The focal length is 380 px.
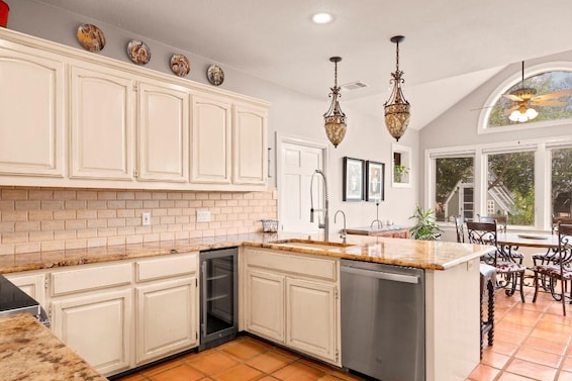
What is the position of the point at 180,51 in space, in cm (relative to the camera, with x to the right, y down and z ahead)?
(-97, -128, 353)

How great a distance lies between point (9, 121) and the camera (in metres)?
2.29

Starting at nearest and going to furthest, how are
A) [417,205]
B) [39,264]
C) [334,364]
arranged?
[39,264] → [334,364] → [417,205]

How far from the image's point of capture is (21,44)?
234 centimetres

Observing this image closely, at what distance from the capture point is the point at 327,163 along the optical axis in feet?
16.7

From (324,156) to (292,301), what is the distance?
8.57 feet

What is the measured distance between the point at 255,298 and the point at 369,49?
2.40 m

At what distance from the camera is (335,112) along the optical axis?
328 centimetres

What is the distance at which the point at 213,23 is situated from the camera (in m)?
2.99

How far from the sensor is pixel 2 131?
7.42ft

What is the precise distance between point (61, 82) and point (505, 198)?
655cm

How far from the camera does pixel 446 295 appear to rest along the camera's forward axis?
2242mm

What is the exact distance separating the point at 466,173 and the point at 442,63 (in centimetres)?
370

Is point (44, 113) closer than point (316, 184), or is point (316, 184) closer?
point (44, 113)

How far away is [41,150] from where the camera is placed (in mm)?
2407

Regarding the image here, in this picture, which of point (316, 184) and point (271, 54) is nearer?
point (271, 54)

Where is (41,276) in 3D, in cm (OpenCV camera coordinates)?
(-141, 50, 221)

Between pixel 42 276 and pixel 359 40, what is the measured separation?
9.43 feet

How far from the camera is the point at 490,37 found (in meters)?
3.11

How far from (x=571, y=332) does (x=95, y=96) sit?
439 centimetres

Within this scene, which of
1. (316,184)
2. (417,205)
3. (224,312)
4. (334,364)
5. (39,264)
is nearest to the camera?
(39,264)

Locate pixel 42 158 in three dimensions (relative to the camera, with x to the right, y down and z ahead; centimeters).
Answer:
(-152, -20, 241)

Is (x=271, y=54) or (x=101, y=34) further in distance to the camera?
(x=271, y=54)
